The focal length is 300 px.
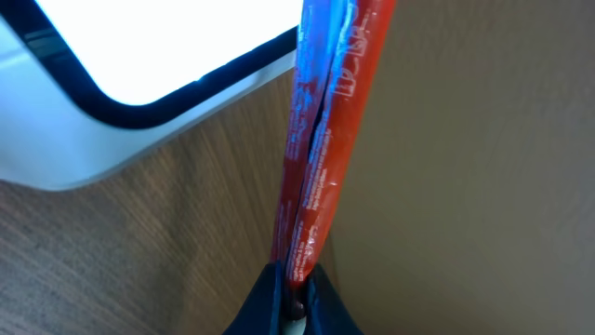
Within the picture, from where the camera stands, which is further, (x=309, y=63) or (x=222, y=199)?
(x=222, y=199)

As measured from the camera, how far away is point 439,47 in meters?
0.19

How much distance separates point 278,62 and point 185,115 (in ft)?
0.12

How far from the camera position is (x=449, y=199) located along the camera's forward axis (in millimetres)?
275

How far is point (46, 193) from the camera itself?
0.12 meters

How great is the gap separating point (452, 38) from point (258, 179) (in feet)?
0.56

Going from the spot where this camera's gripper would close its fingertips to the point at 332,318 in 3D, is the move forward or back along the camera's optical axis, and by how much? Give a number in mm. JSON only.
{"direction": "back", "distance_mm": 34}

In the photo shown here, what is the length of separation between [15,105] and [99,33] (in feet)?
0.07

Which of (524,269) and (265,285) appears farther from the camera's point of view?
(524,269)

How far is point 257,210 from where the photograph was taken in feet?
0.86

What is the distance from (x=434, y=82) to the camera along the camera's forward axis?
210 millimetres

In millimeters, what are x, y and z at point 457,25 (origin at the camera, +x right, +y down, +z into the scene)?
(98, -85, 180)

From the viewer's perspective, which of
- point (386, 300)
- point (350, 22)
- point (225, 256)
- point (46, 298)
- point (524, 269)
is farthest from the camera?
point (386, 300)

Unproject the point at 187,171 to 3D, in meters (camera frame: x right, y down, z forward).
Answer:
(-0.066, 0.003, 0.185)

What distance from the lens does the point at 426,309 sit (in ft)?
1.43

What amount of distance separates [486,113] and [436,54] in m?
0.05

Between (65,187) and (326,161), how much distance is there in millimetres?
69

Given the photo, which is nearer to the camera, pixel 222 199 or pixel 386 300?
pixel 222 199

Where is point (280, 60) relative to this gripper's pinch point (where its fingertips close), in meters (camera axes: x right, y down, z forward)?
(-0.005, -0.070, 0.006)

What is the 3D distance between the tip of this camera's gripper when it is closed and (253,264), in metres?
0.20

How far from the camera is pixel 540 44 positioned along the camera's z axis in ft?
0.54

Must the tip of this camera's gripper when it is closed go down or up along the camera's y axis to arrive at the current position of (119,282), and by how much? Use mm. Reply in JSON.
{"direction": "down", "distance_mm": 28}

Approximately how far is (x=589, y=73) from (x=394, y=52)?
0.11m

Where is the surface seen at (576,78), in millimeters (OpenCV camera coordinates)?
(158, -49, 167)

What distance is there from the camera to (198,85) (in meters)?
0.09

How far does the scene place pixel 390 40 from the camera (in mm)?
208

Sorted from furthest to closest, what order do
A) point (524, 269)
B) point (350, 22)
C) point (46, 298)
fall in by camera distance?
point (524, 269) > point (46, 298) > point (350, 22)
